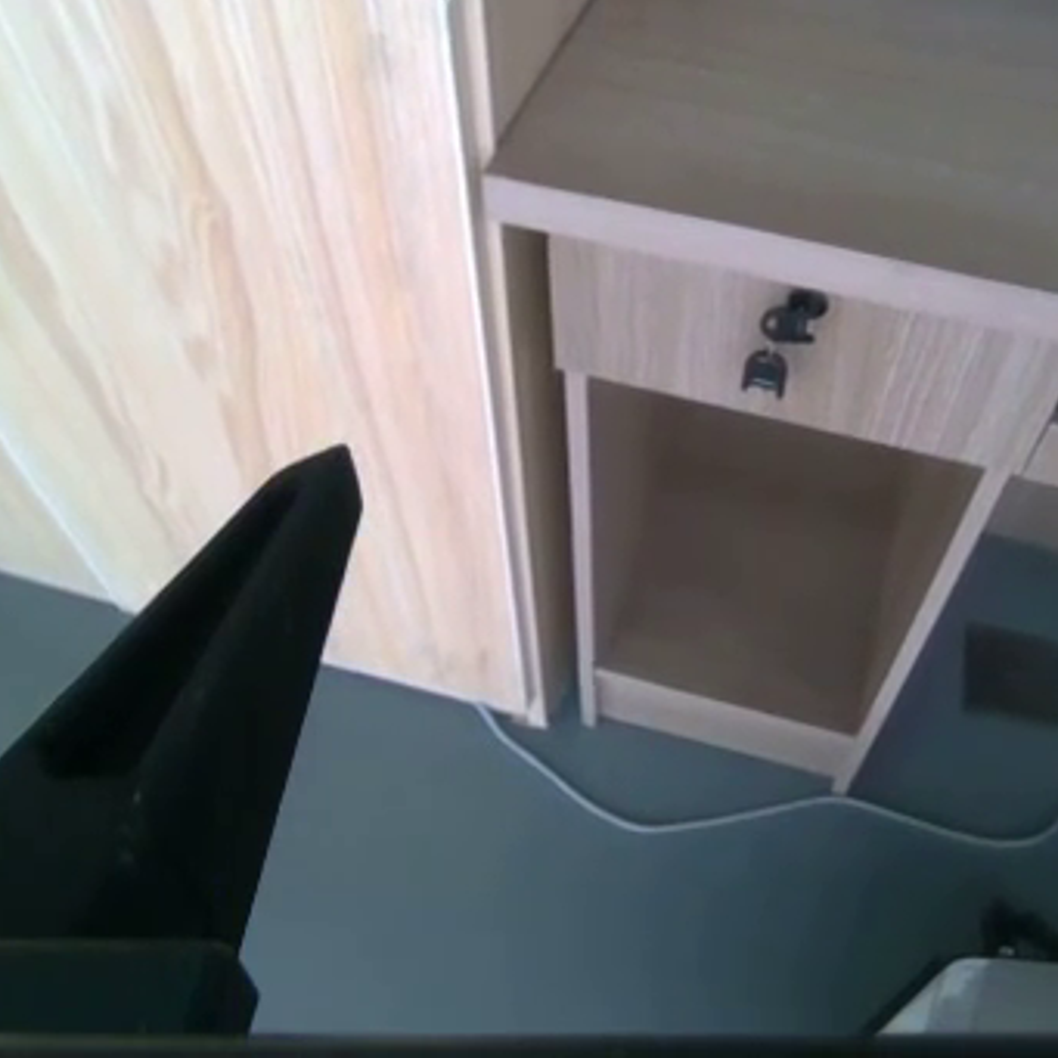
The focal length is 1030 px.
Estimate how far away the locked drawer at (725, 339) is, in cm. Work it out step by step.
Real size ≈ 25.9 cm
Edge pixels: (555, 301), (1021, 405)
Size in the image = √((1021 − 555)² + (405 − 301)²) = 477 px
Distance = focal length × real size ÷ size in the image = 1030 × 25.9 ÷ 477 = 55.9 cm
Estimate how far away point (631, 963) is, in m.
0.92
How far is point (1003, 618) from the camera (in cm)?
112.5
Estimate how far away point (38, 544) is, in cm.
92.8
